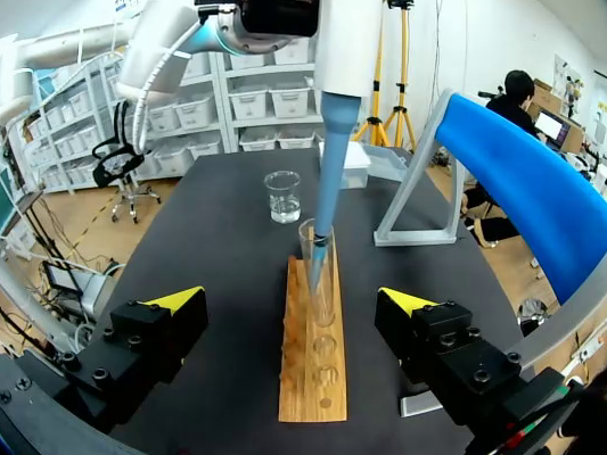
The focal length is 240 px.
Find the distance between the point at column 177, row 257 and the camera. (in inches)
15.7 inches from the camera.

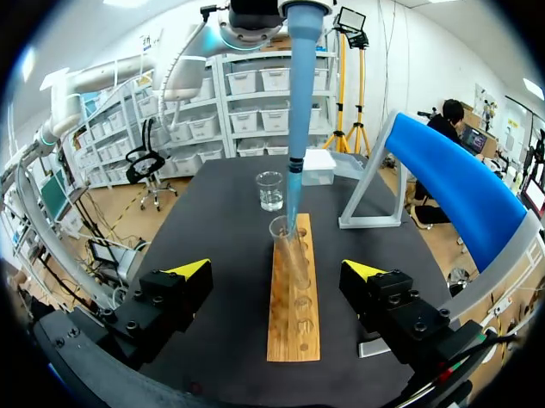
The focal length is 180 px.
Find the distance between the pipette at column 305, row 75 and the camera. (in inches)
2.4 inches from the camera.

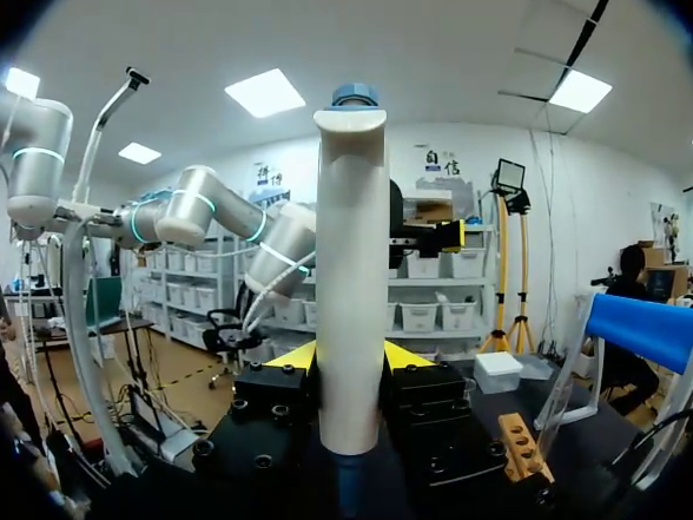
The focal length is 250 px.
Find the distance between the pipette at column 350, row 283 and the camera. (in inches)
3.0 inches from the camera.

